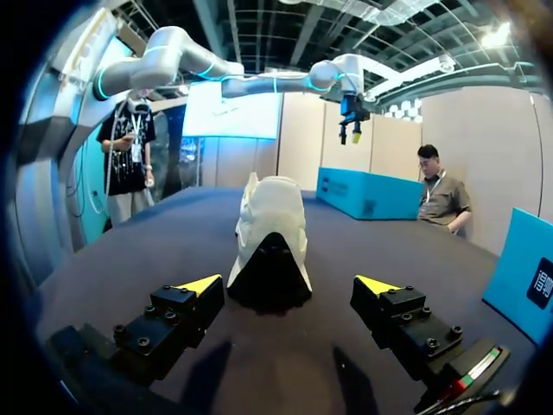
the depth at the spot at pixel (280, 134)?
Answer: Approx. 1.912 meters
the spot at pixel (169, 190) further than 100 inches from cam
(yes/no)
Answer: No
